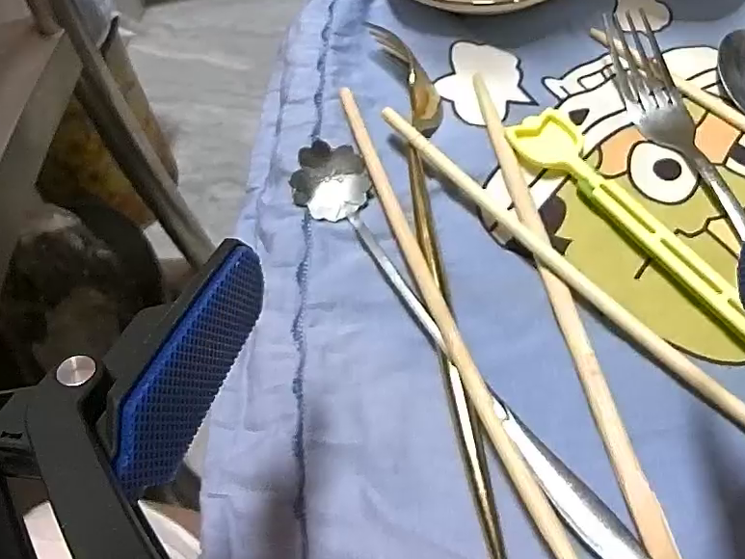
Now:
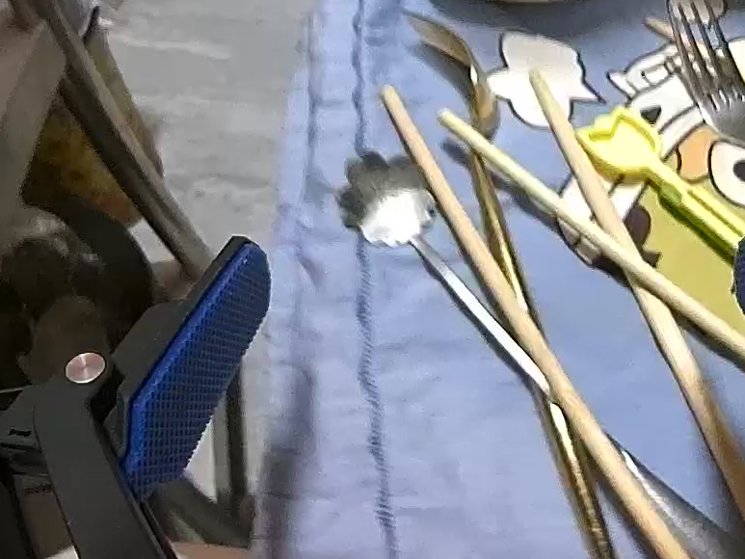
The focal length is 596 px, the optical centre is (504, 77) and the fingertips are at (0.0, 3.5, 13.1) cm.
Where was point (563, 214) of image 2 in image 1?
[482, 201]
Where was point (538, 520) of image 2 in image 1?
[429, 464]
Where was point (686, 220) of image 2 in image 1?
[599, 211]
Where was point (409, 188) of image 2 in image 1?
[351, 174]
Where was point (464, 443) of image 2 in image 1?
[372, 390]
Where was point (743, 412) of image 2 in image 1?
[629, 387]
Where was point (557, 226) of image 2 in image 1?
[478, 211]
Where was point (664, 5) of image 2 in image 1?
[609, 16]
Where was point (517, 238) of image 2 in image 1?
[440, 220]
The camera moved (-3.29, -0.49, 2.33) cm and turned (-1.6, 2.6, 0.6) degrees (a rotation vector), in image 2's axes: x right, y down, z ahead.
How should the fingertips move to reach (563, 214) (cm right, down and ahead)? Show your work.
Same point in image 1: (482, 201)
Lens distortion: small
Without the rotation = (482, 201) rotated by (1.6, -2.6, -0.6) degrees = (456, 184)
Shift in x = 456 − 563 = -107 px
Pixels from centre = 456 − 504 = -48 px
Depth = (focal length × move right − pixels from centre × move ahead) ÷ shift = (596 × (-3.29) − (-48) × 2.33) ÷ (-107) = (-1960.84 − (-111.84)) ÷ (-107) = -1849 ÷ (-107) = 17.3 cm
Right of the camera ≈ 1.8 cm
Down from the camera ≈ 4.1 cm
From the fingertips = (right, down, depth) − fingertips = (1.8, 4.1, 17.3) − (0.0, 3.5, 13.1) = (1.8, 0.6, 4.2) cm
Would the fingertips close on that exact spot? no
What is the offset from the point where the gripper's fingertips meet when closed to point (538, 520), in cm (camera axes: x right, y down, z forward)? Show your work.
Same point in image 1: (429, 464)
Lens distortion: too large to triangulate
Estimated depth ≈ 11.1 cm
Right of the camera ≈ 0.8 cm
Down from the camera ≈ 10.4 cm
From the fingertips = (right, down, depth) − fingertips = (0.8, 10.4, 11.1) − (0.0, 3.5, 13.1) = (0.8, 6.9, -2.0) cm
Would the fingertips close on that exact spot? no
